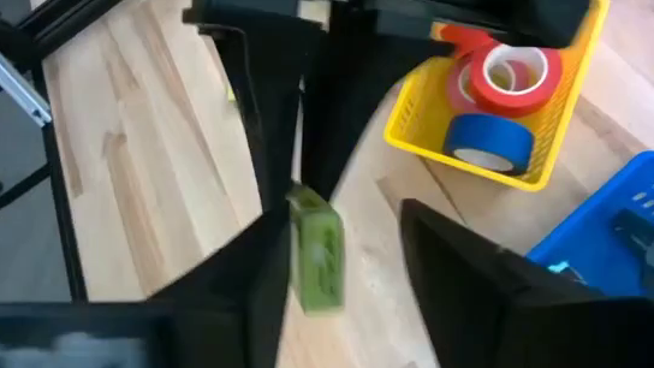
[request] Relative to where the blue tape roll seen at (489, 142) is, is the green box marked STAPLES seen at (317, 236) closer to the lens or farther from it? Return JSON.
[reply] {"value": "closer"}
[request] If the robot picked up the green box marked STAPLES seen at (317, 236), which horizontal direction would it need to carry it to reach the red tape roll seen at (516, 102)? Return JSON.
[reply] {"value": "right"}
[request] With the green box marked STAPLES seen at (317, 236) as the destination, does the yellow basket seen at (422, 114) travel closer to the camera or farther from the camera? Return JSON.
[reply] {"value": "closer"}
[request] Which horizontal direction in the frame leads the green box marked STAPLES seen at (317, 236) to the blue tape roll seen at (489, 142)? Return JSON.
[reply] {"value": "right"}
[request] Does the gripper undershoot the red tape roll seen at (516, 102) with its fingertips when it advances 20 inches in its pointing direction? Return JSON.
[reply] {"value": false}
[request] To reach the yellow basket seen at (422, 114), which vertical direction in the picture must the green box marked STAPLES seen at (317, 236) travel? Return JSON.
[reply] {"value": "up"}
[request] How should the gripper move laterally to back off from the yellow basket seen at (422, 114): to the right or to the left? Return JSON.
[reply] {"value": "left"}
[request] Moving the blue tape roll seen at (489, 142) toward the green box marked STAPLES seen at (317, 236): up or down, as seen in the picture? Return JSON.
[reply] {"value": "down"}
